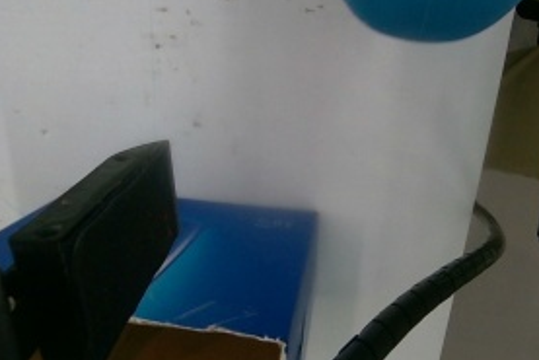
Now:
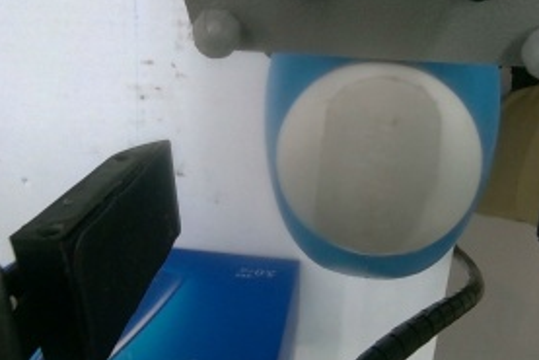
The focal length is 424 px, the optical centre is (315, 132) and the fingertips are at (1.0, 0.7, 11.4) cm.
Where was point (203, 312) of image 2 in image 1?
[221, 259]
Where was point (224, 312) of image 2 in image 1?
[242, 259]
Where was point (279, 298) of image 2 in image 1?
[295, 253]
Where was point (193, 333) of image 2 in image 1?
[212, 278]
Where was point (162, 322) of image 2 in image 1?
[182, 267]
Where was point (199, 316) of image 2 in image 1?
[217, 262]
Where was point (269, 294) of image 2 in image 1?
[286, 248]
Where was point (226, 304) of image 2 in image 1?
[244, 252]
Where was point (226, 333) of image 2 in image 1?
[245, 279]
